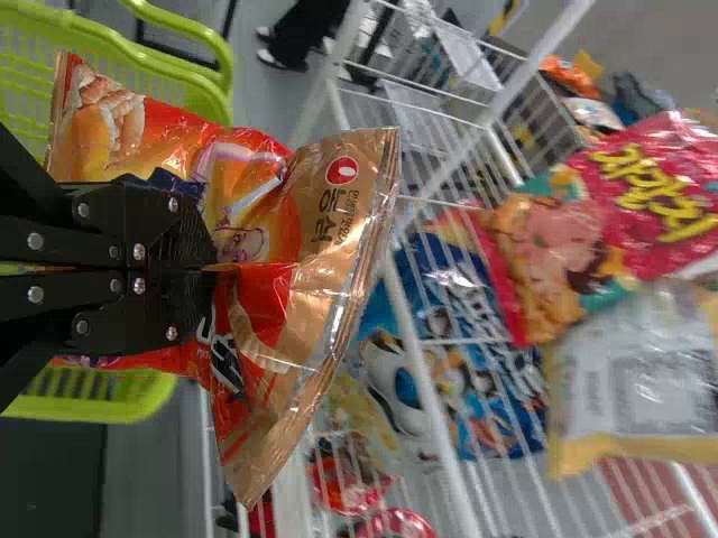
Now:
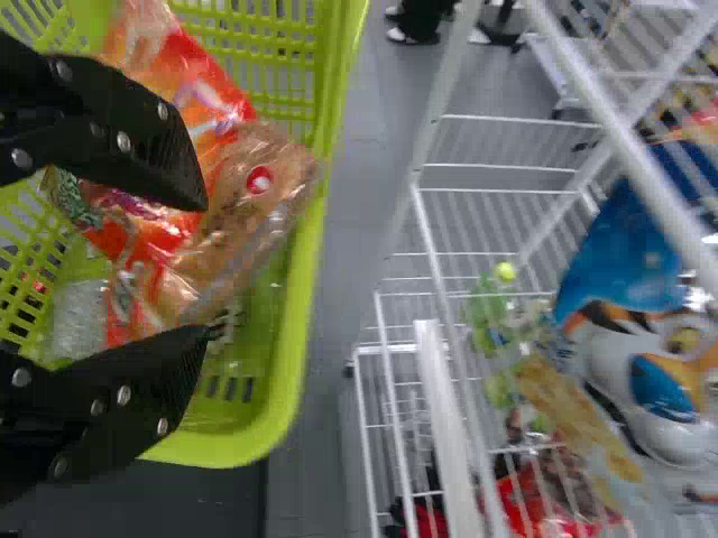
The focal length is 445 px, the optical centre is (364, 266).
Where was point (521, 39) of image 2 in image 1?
[378, 83]
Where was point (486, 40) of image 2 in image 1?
[350, 78]
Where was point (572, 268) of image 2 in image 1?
[367, 308]
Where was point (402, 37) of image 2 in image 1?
[271, 60]
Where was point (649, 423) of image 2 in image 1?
[402, 410]
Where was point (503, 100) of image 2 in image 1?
hidden
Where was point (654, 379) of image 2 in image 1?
[405, 382]
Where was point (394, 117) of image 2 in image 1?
hidden
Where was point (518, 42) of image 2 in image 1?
[376, 84]
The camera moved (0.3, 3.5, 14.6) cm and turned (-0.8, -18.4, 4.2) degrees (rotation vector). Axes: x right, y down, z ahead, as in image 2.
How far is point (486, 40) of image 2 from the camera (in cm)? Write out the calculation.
In image 1: (350, 78)
Lens distortion: small
With the camera's turn undone = (350, 78) rotated by (0.8, 18.4, -4.2) degrees = (482, 60)
Disparity in y = 60 - 40 = 20 px
Pixels from centre = 60 - 266 = -206 px
Depth = (focal length * move down - pixels from centre * move ahead) / disparity = (445 * 3.5 - (-206) * 14.6) / 20 = (1557.5 - (-3007.6)) / 20 = 4565.1 / 20 = 228.3 cm
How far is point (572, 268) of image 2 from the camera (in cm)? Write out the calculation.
In image 1: (367, 308)
Lens distortion: small
With the camera's turn undone = (367, 308) rotated by (0.8, 18.4, -4.2) degrees = (518, 298)
Disparity in x = 518 - 572 = -54 px
Pixels from centre = 518 - 364 = 154 px
Depth = (focal length * move right - pixels from centre * move ahead) / disparity = (445 * 0.3 - 154 * 14.6) / (-54) = (133.5 - 2248.4) / (-54) = -2114.9 / (-54) = 39.2 cm
